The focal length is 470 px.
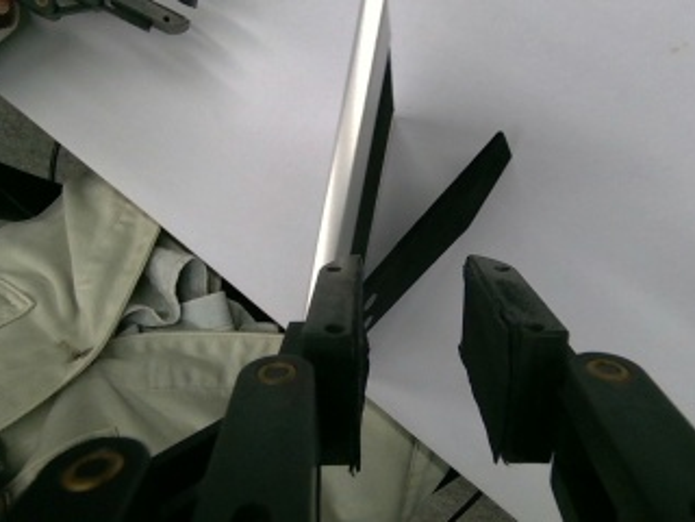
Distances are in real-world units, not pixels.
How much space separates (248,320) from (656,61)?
1.024 feet

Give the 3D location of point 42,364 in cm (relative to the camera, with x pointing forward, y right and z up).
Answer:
(30.4, -18.9, -6.4)

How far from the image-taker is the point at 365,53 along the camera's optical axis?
0.12 m

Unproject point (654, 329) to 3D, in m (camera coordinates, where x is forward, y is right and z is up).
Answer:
(0.242, 0.164, -0.037)

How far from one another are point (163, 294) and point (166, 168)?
9.5 centimetres

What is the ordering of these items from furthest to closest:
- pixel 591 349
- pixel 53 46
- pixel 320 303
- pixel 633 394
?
1. pixel 53 46
2. pixel 591 349
3. pixel 320 303
4. pixel 633 394

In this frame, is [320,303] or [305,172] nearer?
[320,303]

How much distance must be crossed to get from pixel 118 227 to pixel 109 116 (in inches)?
3.42

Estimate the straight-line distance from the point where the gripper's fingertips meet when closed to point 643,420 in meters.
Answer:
0.06

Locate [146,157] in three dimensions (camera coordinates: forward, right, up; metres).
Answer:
(0.327, -0.135, 0.070)

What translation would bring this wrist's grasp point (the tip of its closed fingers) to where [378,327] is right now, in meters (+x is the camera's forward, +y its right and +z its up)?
(0.175, 0.004, -0.034)

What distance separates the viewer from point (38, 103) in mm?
348

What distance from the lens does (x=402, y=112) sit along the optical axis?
10.74 inches

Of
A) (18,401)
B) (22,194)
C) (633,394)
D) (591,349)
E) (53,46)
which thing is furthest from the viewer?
(22,194)

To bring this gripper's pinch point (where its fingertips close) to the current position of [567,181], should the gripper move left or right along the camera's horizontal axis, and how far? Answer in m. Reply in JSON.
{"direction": "right", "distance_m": 0.104}

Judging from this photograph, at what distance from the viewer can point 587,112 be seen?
244 mm

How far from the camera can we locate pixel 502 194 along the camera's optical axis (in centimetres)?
26.0

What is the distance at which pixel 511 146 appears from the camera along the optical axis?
0.843 ft

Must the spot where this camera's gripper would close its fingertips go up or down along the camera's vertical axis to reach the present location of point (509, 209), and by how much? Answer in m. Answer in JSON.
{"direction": "up", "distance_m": 0.035}

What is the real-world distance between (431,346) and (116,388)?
20.6 centimetres

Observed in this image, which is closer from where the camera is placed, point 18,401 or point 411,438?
point 18,401

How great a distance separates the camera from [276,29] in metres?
0.29

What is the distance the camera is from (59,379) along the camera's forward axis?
0.974ft

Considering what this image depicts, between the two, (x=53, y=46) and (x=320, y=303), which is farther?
(x=53, y=46)

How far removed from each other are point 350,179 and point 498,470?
8.65 inches

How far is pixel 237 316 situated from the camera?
1.213ft

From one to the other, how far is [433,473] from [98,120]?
0.36 m
